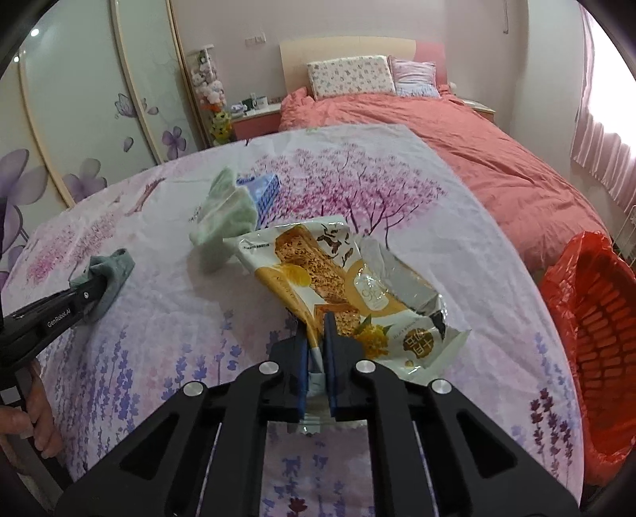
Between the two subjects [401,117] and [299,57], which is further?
[299,57]

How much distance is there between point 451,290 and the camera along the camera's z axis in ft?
0.47

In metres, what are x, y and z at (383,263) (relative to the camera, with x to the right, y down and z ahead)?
(0.037, 0.003, 0.137)

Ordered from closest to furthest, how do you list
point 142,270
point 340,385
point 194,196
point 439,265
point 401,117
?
point 340,385 < point 439,265 < point 142,270 < point 194,196 < point 401,117

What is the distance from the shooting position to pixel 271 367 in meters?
0.07

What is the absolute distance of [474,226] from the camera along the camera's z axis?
0.18 metres

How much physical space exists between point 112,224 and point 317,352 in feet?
1.16

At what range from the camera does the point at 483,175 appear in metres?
0.70

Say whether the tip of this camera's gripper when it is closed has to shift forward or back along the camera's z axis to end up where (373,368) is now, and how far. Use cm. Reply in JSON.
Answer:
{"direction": "back", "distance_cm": 5.7}

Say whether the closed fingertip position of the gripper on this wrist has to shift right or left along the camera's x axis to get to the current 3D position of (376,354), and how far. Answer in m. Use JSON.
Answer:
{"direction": "right", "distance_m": 0.026}

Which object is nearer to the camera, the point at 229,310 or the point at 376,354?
the point at 376,354

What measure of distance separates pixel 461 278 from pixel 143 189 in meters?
0.44

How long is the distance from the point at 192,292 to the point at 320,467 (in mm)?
144

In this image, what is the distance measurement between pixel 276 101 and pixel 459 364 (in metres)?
2.22

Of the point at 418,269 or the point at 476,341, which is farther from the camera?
the point at 418,269

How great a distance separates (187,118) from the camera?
1620 millimetres

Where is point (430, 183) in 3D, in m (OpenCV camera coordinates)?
(0.116, -0.078, 0.226)

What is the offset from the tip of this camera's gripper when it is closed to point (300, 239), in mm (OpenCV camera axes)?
(-11, -47, 4)

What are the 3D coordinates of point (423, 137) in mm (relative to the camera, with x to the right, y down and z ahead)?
(488, -560, 954)

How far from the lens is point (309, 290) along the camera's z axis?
11.4 cm

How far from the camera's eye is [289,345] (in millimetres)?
89

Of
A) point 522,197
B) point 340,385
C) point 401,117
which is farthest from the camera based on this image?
point 401,117

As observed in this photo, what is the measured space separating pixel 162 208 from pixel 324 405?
0.946 feet

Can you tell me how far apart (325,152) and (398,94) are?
1790mm

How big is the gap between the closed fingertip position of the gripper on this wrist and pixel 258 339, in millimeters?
39

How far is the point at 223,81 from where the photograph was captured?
158.5cm

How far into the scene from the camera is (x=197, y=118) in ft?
5.76
